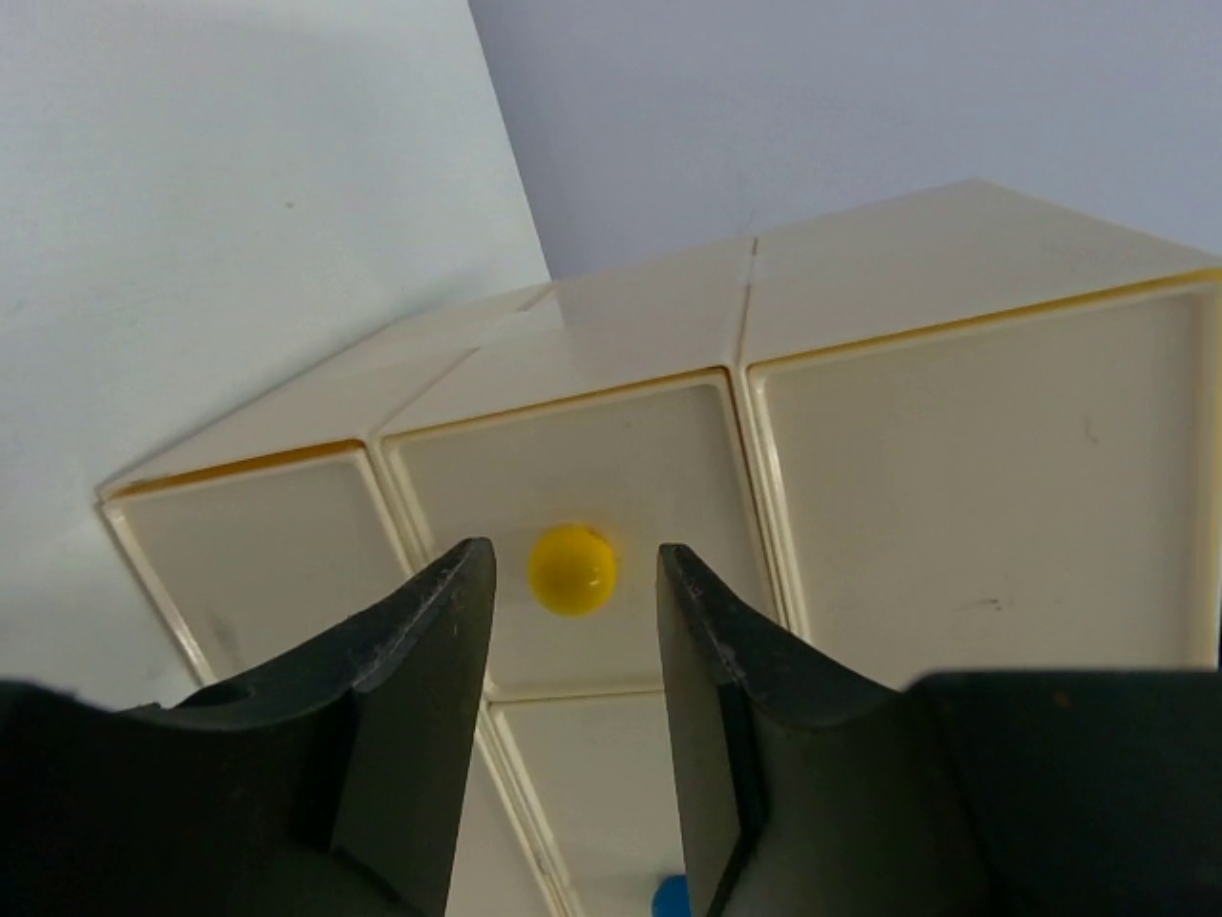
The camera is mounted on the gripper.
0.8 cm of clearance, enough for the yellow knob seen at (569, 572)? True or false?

false

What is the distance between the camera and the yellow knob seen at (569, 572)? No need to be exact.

16 cm

